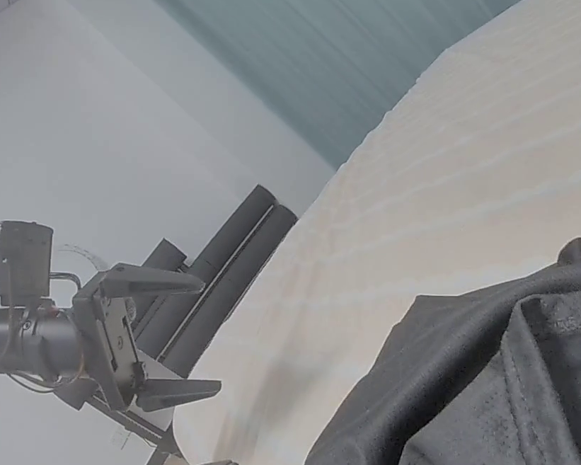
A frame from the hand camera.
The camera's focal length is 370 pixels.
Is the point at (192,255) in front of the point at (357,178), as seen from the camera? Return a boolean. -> False
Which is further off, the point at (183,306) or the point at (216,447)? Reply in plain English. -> Of the point at (183,306) and the point at (216,447), the more distant from the viewpoint is the point at (183,306).
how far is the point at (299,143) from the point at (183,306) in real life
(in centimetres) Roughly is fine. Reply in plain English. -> The straight-line distance between the point at (183,306) and the point at (299,143) is 129 centimetres.
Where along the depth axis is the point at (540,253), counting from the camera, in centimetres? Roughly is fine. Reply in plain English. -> Seen from the camera, the point at (540,253) lies at a depth of 18 centimetres.
